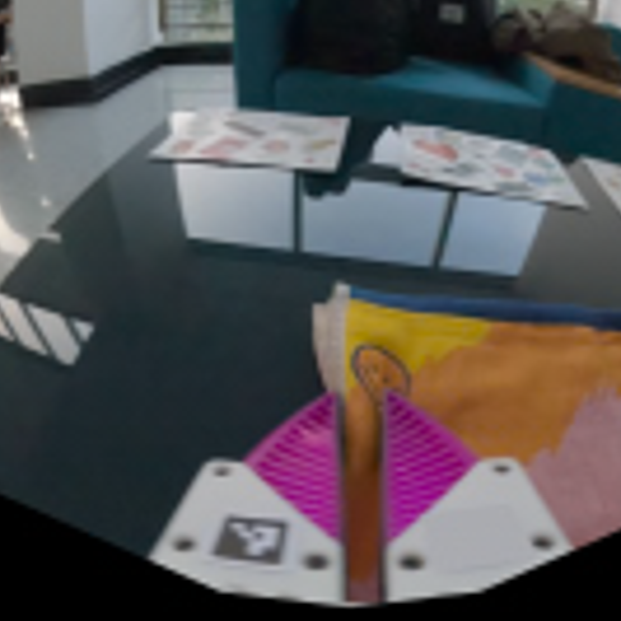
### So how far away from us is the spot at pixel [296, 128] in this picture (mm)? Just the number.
462

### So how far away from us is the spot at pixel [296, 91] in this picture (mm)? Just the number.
769

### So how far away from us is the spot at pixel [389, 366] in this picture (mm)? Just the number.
218

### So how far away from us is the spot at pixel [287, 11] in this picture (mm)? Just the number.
705

